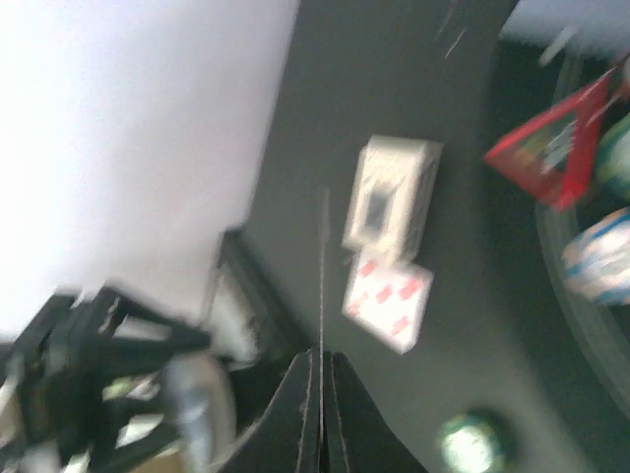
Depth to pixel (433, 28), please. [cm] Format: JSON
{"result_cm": 29.4}

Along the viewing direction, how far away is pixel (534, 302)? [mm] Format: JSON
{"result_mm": 227}

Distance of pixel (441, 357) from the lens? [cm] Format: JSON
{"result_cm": 28.3}

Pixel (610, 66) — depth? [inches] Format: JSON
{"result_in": 7.7}

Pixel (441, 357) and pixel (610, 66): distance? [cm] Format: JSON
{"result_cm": 20.5}

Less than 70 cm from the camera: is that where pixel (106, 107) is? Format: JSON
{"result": true}

